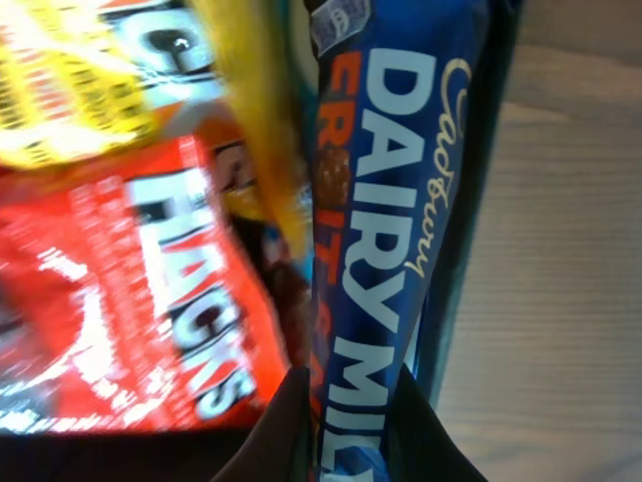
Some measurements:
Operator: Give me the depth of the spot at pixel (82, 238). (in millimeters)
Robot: 104 mm
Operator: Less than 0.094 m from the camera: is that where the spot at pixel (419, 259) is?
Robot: yep
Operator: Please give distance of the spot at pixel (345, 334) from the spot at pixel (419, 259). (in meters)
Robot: 0.015 m
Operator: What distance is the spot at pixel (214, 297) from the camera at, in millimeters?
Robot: 122 mm
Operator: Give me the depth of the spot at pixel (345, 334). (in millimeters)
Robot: 63 mm
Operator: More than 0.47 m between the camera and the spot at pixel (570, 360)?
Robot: nope
